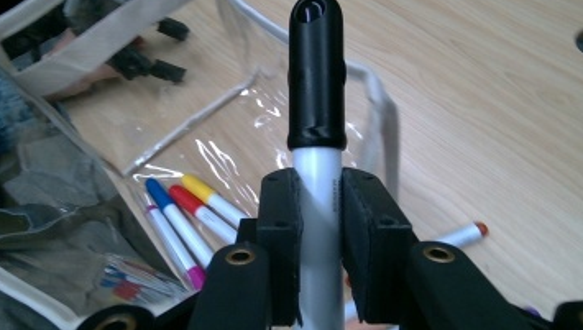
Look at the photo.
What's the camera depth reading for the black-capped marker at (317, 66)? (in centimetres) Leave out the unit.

10.3

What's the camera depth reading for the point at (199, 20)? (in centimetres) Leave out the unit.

51.4

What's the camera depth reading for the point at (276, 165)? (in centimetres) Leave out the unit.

38.8

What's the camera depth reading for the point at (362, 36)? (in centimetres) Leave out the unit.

45.8

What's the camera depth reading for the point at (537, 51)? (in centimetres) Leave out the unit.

41.1

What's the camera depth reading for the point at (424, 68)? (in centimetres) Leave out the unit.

42.2

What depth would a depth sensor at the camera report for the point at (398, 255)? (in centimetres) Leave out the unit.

7.4

